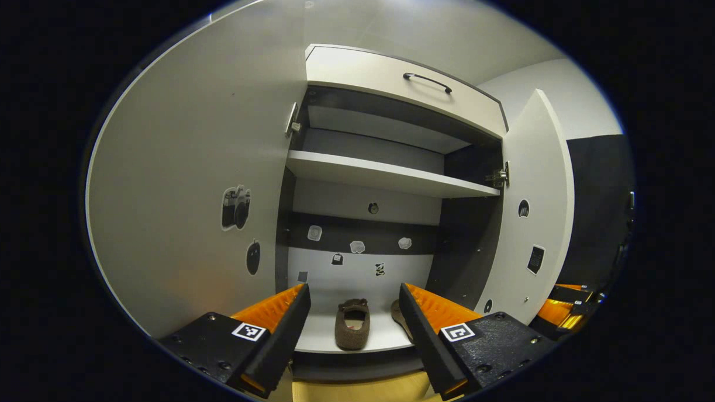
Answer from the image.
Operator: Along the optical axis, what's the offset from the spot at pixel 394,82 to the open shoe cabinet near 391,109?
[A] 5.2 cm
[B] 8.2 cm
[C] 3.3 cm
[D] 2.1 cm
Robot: A
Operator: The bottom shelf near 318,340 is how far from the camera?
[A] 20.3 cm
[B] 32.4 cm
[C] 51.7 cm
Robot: B
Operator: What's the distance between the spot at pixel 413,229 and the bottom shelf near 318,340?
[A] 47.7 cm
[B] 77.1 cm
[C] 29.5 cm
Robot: A
